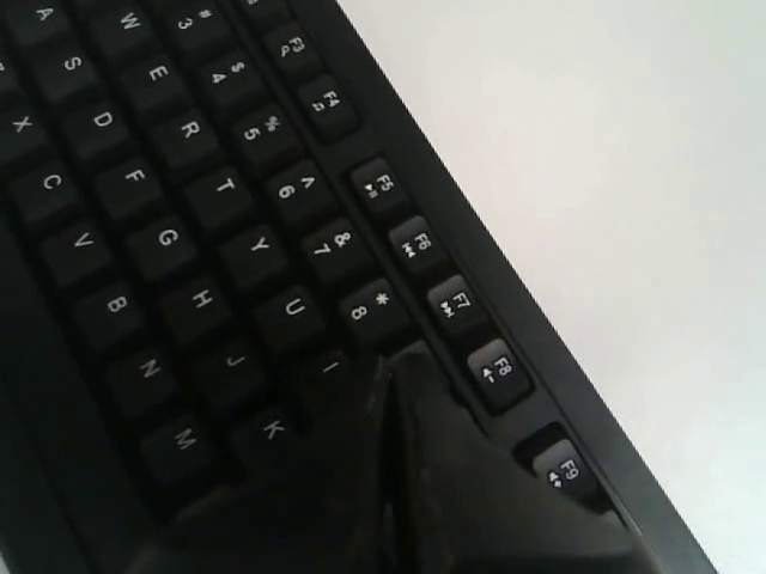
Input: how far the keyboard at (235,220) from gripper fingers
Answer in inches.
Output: 2.8 in.
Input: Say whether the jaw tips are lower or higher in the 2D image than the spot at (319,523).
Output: Higher.
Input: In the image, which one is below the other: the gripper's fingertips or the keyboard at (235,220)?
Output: The gripper's fingertips.
